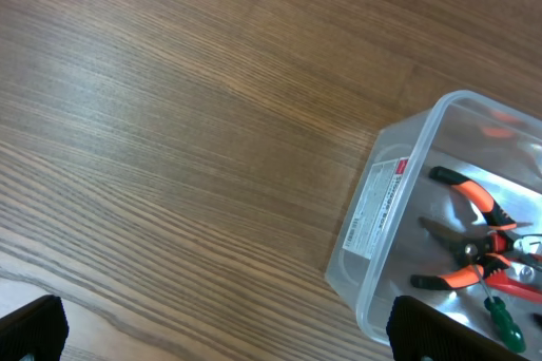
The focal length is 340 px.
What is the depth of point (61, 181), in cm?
30.6
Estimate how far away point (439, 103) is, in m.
0.23
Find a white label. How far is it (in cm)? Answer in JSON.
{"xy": [385, 175], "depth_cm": 26.8}
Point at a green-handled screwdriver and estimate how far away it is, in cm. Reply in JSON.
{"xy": [509, 333], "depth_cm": 32.8}
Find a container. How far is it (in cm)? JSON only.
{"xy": [511, 148], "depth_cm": 34.1}
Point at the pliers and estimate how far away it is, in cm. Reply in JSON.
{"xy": [502, 247], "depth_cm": 31.9}
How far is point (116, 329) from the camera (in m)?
0.32
